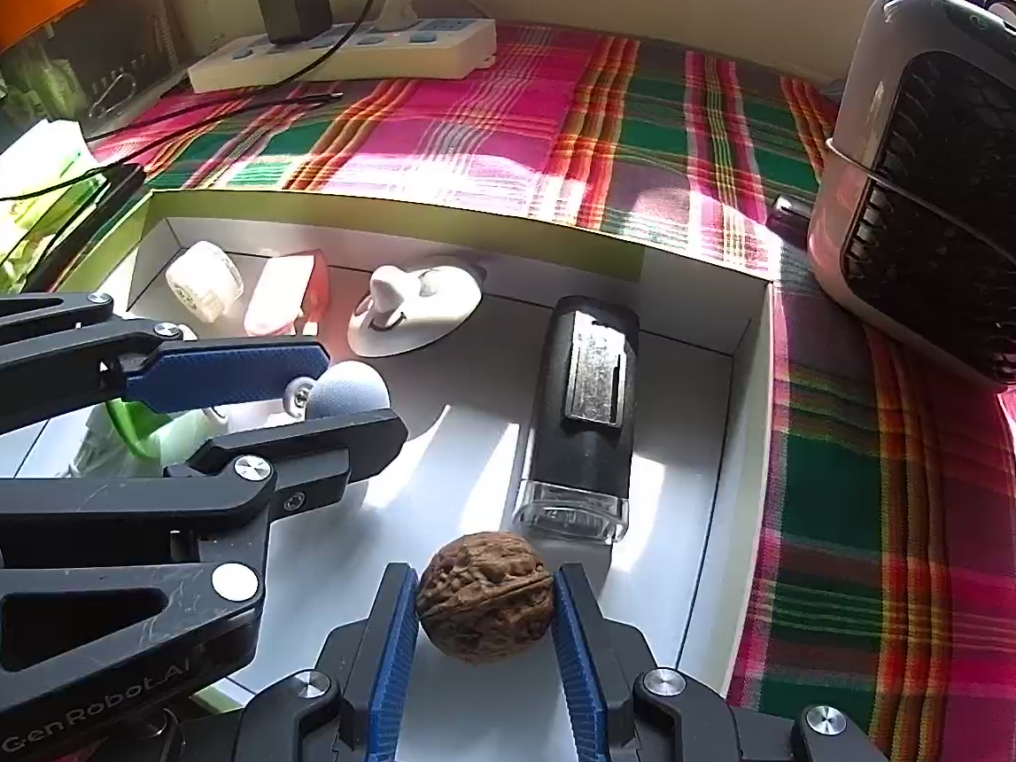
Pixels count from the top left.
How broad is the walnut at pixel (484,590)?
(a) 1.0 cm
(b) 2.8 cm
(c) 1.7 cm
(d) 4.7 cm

b

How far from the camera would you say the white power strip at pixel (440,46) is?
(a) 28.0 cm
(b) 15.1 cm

a

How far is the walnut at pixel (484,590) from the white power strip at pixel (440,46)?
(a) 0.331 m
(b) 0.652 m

a

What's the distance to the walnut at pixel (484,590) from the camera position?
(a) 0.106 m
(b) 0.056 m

a

